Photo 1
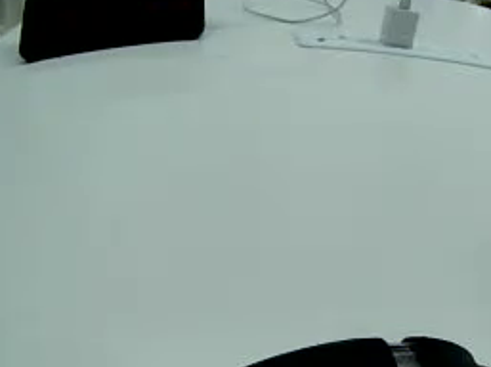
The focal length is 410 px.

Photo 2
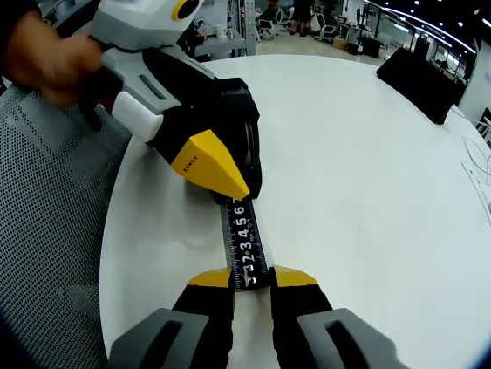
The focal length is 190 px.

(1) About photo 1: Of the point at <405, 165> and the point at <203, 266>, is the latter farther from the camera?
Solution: No.
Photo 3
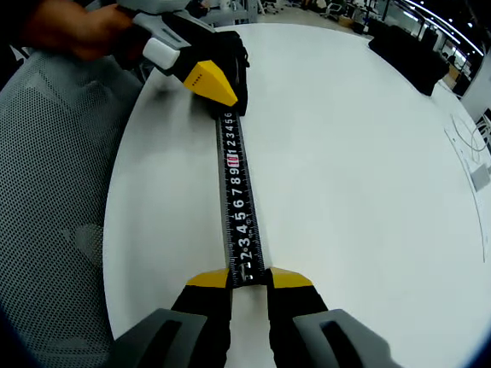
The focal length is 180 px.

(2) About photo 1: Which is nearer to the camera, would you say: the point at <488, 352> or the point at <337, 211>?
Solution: The nearer one is the point at <488, 352>.
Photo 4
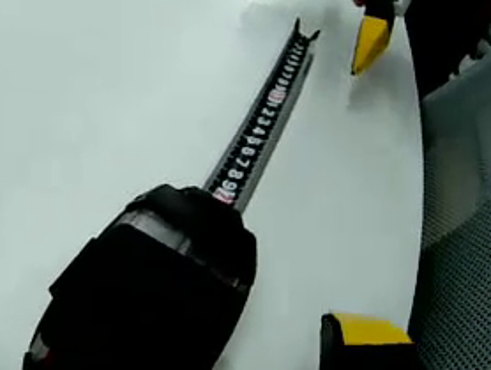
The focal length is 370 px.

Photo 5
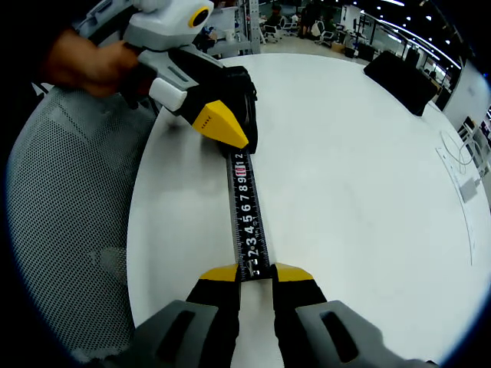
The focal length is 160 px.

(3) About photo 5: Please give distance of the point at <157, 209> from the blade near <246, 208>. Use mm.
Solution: I get 100 mm.
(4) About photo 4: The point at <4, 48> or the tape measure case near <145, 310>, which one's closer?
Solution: Looks like the tape measure case near <145, 310>.
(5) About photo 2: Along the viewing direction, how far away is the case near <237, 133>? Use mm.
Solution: The case near <237, 133> sits about 117 mm away.
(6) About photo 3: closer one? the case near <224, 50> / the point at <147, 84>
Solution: That would be the case near <224, 50>.
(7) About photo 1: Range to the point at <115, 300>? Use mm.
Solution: Roughly 175 mm.
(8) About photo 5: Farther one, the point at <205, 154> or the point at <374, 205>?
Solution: The point at <205, 154> is further.
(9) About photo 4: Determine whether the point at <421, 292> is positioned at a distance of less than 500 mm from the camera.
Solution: Yes.
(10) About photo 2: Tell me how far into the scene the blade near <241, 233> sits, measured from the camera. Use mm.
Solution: Approximately 127 mm.
